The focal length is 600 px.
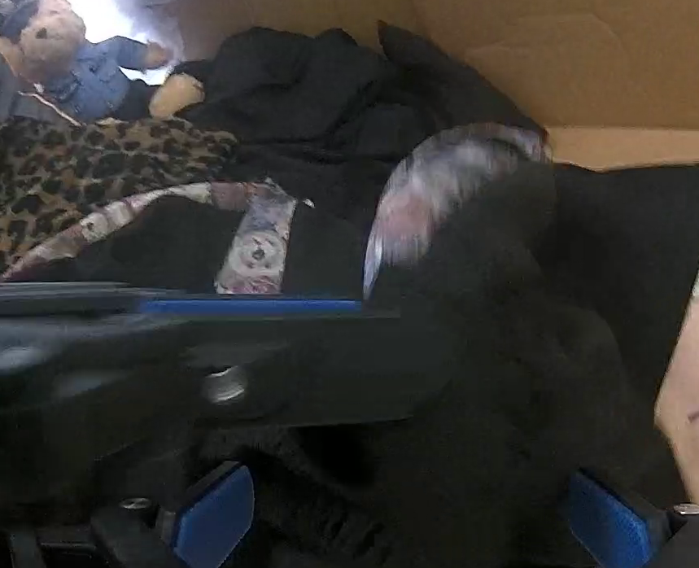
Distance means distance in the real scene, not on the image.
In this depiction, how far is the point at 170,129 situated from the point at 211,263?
16.0 cm

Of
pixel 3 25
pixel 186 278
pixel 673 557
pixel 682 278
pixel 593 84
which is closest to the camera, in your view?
pixel 673 557

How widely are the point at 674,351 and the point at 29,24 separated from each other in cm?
72.0

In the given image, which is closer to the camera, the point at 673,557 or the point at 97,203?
the point at 673,557

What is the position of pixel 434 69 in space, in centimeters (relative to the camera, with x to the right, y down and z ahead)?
(7.7, -20.6, 55.2)

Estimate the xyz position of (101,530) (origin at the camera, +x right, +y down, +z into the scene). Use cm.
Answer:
(-3.9, 3.6, 8.2)

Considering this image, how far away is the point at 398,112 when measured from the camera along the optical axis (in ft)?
1.691

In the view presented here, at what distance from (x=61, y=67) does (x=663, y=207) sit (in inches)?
25.45

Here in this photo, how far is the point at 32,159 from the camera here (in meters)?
0.497

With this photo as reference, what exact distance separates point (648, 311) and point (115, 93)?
65.2cm

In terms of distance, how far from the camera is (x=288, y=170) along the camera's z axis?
465 millimetres

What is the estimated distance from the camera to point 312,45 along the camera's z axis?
586 mm

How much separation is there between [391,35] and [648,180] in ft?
1.047

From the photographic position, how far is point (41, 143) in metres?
0.509

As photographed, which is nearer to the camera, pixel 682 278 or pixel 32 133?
pixel 682 278

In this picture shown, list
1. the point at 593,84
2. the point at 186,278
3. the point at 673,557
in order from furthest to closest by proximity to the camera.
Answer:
the point at 593,84, the point at 186,278, the point at 673,557

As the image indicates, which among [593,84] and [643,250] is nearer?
[643,250]

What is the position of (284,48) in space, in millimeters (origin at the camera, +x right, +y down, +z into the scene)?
(-71, -243, 593)

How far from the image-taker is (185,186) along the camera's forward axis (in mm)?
406

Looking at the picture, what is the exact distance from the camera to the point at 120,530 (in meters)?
0.083

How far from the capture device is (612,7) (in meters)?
0.444

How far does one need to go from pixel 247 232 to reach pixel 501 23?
32.1 cm

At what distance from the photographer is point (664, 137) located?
46.7cm
